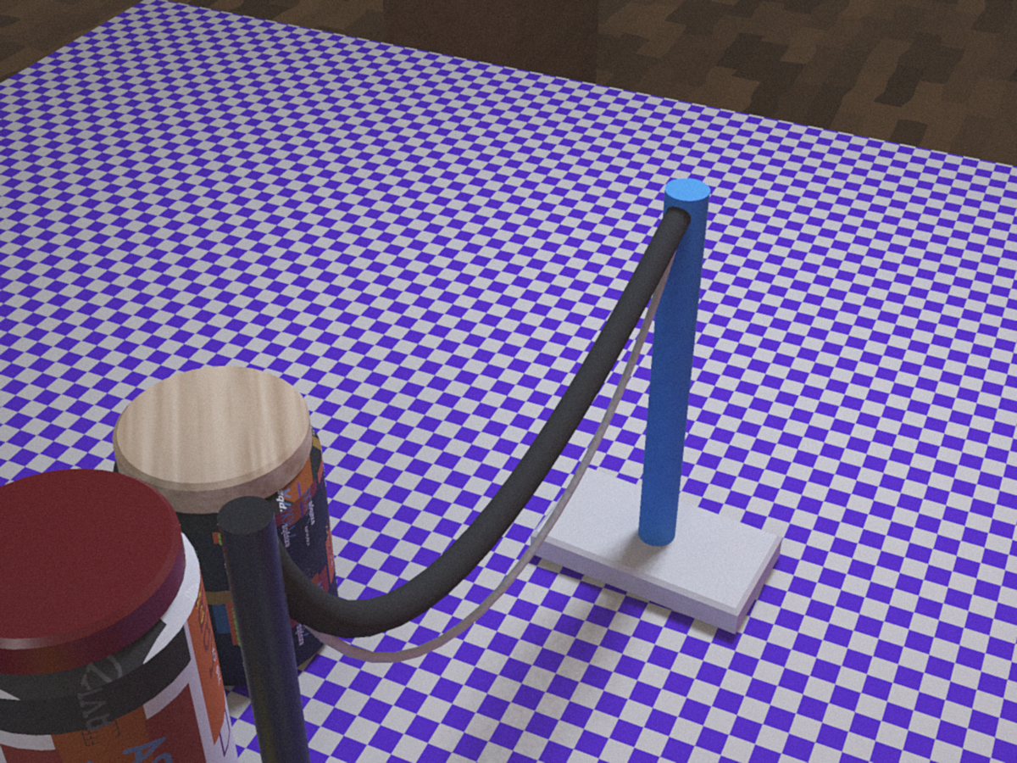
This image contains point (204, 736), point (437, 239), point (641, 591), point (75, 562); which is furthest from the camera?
point (437, 239)

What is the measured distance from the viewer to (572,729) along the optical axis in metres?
0.538

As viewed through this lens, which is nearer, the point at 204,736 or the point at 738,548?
the point at 204,736

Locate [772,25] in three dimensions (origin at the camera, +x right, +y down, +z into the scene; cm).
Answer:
(55.3, -74.7, 283.8)

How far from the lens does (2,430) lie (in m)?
0.686

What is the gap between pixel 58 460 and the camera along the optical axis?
66.7 centimetres

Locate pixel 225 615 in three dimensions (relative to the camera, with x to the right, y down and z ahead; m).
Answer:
(-0.109, 0.091, 0.523)

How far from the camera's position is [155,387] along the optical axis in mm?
532

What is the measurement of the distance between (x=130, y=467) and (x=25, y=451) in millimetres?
204

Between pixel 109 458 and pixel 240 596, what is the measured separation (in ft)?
1.275

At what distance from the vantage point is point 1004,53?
272.2 centimetres

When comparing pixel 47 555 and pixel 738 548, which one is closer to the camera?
pixel 47 555

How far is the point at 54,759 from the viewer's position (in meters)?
0.405

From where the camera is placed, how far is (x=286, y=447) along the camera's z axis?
0.503m

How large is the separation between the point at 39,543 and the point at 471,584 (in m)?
0.232

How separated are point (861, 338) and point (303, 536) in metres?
0.363

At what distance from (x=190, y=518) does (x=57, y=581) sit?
10.1cm

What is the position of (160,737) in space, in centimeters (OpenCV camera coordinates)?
(-10.8, 11.0, 41.9)

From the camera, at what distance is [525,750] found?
53.0cm

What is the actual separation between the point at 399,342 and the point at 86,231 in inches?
9.14

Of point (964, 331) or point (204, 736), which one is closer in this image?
point (204, 736)

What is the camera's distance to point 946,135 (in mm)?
2446

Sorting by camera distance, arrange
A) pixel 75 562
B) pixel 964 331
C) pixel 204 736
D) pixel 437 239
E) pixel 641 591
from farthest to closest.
pixel 437 239 > pixel 964 331 > pixel 641 591 > pixel 204 736 > pixel 75 562
